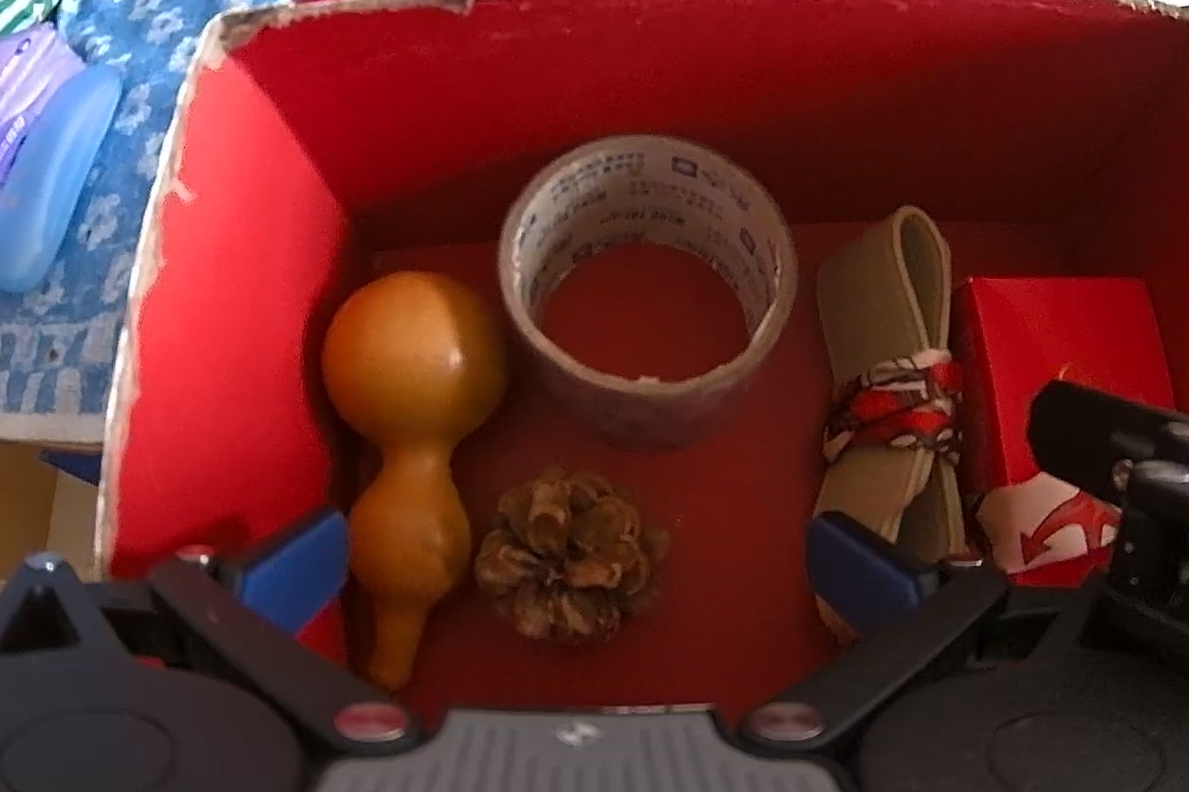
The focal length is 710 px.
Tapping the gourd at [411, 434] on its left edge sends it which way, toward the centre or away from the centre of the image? Toward the centre.
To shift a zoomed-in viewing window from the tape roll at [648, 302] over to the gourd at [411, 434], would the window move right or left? Left.
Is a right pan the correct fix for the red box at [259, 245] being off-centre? No.
